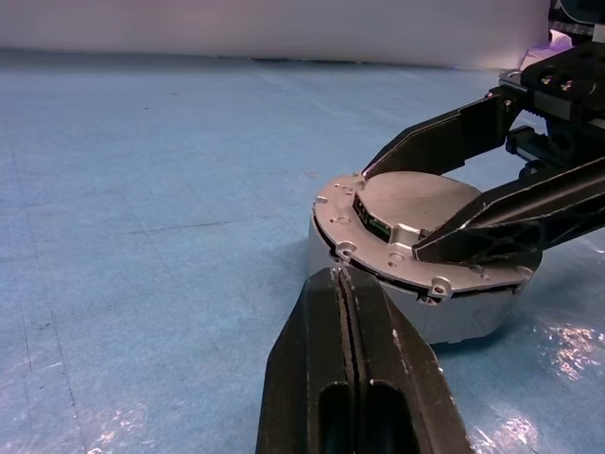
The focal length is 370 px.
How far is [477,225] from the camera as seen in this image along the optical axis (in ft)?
0.40

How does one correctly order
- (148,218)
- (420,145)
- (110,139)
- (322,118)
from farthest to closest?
(322,118) > (110,139) > (148,218) > (420,145)

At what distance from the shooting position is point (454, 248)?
12.9 cm

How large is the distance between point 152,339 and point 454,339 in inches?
4.52

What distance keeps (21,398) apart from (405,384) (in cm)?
12.0

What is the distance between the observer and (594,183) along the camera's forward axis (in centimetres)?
11.7

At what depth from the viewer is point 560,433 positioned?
131 millimetres

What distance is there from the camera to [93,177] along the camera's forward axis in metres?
0.23

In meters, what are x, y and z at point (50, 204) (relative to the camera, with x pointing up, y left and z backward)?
(0.015, 0.136, -0.199)

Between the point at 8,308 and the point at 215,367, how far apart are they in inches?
3.32

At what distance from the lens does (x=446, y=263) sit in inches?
5.24

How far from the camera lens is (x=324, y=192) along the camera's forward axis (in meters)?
0.17

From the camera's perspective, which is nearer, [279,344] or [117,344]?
[279,344]

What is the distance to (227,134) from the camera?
0.32 meters

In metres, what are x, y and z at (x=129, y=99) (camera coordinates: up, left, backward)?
(0.129, 0.167, -0.357)

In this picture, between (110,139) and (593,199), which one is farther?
(110,139)

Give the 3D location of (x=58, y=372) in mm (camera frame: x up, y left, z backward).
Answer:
(-47, 81, -123)

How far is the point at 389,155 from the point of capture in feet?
0.57

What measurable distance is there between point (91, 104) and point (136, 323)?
0.28 meters

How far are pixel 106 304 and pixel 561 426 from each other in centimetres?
17.9

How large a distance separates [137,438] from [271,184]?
173mm

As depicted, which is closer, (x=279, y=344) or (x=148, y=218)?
(x=279, y=344)

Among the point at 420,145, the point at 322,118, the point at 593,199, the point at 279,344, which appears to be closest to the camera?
the point at 279,344
